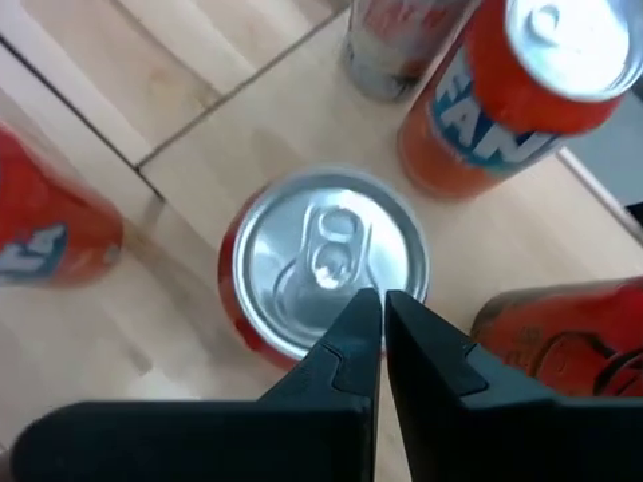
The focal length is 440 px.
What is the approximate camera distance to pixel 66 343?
0.876ft

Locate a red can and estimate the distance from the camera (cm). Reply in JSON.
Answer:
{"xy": [322, 273], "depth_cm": 11.8}

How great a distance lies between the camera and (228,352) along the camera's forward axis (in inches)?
10.80

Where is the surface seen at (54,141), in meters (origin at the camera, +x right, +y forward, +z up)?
(-0.169, 0.285, 0.063)

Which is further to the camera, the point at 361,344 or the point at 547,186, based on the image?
the point at 547,186

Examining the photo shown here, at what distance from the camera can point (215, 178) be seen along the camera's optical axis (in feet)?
0.80

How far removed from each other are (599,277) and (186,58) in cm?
30.7

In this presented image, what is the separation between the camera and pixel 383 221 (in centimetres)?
12.4

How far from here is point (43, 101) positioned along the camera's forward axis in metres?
0.29

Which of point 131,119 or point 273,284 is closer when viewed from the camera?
point 273,284

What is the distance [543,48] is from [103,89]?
26.8 cm

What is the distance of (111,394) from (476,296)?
0.730 feet

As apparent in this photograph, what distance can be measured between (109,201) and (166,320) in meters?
0.08

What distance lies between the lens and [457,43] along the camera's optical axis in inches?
6.55

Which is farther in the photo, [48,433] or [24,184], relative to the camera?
[24,184]

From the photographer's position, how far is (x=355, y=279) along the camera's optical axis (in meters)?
0.12

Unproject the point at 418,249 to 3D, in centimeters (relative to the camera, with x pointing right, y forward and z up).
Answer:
(2.8, 12.3, -0.2)

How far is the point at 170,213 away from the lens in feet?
0.93
